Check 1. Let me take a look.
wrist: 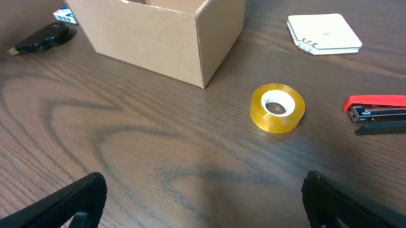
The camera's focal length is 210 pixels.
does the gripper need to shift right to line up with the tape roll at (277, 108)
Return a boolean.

True

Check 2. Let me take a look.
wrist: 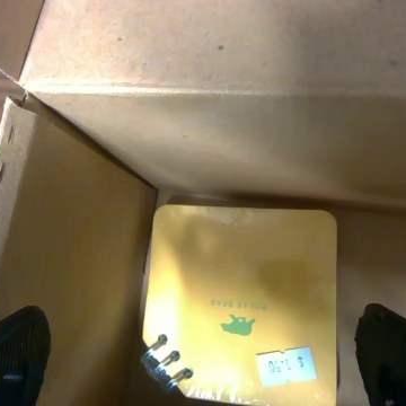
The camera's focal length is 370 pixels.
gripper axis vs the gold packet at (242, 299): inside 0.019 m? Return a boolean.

False

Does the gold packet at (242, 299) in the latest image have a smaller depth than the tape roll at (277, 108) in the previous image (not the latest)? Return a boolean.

True

